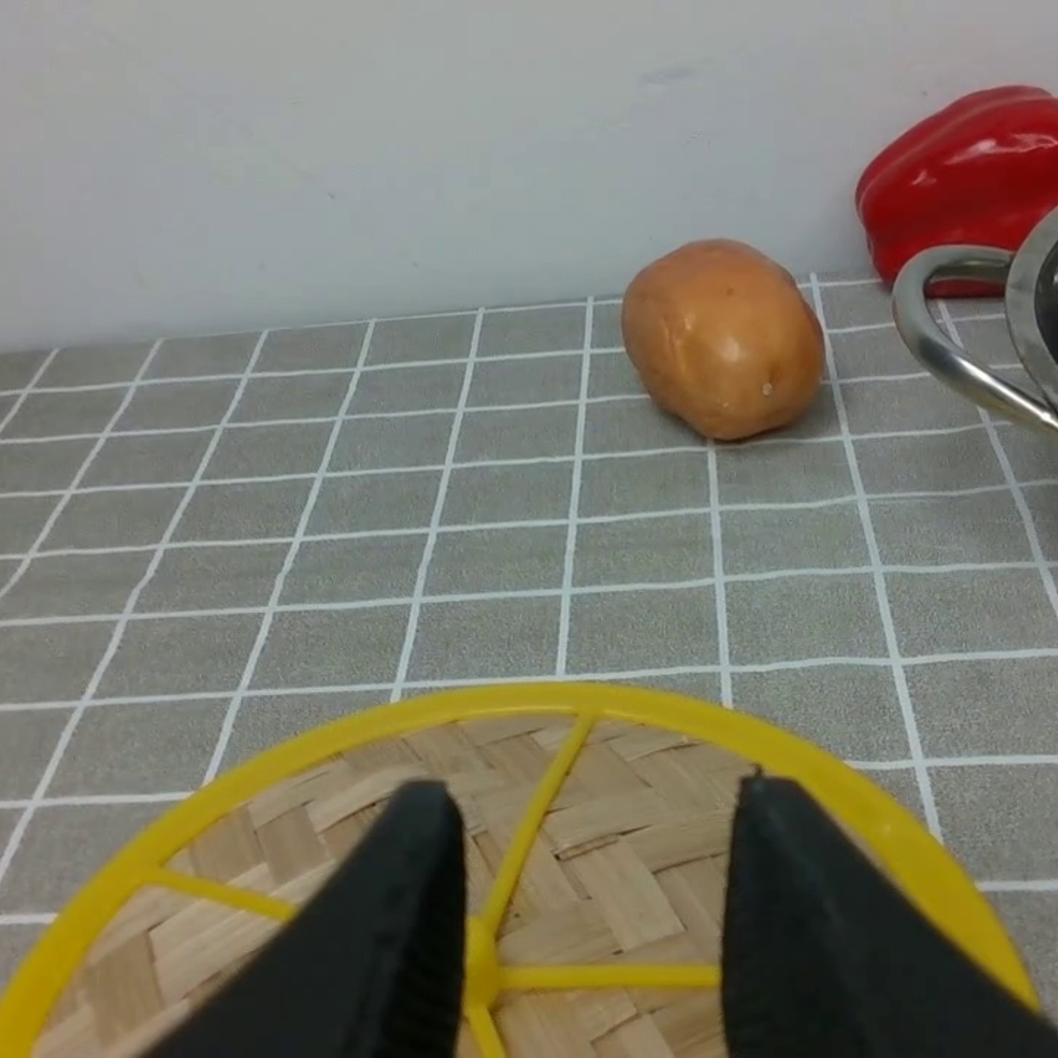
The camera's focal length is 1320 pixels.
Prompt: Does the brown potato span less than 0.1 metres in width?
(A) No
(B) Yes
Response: (B) Yes

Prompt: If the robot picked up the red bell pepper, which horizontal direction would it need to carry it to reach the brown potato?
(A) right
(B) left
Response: (B) left

